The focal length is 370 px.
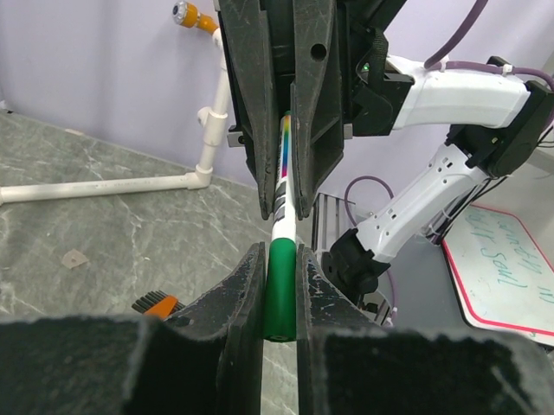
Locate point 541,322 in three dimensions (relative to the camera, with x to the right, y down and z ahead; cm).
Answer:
(54.9, 23.8, 73.4)

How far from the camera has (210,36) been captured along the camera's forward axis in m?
0.70

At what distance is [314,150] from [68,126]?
825 mm

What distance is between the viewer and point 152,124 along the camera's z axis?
82.9 centimetres

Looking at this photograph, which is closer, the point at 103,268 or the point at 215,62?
the point at 103,268

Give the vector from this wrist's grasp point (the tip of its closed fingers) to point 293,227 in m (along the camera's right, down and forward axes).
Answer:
(0.004, -0.010, 0.004)

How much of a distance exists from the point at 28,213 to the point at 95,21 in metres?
0.37

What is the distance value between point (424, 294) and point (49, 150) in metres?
0.79

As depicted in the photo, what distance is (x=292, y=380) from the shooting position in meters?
0.54

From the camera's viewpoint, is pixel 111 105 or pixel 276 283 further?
pixel 111 105

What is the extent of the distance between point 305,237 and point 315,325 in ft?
2.30

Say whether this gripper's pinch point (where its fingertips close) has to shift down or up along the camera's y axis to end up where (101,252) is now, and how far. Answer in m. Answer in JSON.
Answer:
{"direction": "down", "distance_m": 0.053}

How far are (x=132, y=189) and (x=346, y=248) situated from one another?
41.2cm

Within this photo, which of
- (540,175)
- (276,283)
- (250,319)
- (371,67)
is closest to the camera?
(250,319)

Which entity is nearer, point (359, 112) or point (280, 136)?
point (280, 136)

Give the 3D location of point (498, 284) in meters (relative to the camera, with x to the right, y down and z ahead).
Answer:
(0.493, 0.173, 0.797)

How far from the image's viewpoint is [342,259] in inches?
22.79

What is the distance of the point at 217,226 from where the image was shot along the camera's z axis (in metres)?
0.72

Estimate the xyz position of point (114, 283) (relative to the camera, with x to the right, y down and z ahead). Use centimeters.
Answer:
(-24.3, 11.4, 57.6)

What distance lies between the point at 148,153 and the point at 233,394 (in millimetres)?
867

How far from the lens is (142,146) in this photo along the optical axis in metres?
0.87

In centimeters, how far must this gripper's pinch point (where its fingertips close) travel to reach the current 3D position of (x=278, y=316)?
3.4

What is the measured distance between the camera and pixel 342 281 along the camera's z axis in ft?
1.93

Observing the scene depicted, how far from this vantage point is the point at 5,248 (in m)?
0.57

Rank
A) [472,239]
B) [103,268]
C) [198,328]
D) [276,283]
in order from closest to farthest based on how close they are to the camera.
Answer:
[198,328]
[276,283]
[103,268]
[472,239]

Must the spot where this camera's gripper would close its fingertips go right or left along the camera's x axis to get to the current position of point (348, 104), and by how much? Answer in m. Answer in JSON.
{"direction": "right", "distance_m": 0.040}

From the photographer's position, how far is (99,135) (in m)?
0.86
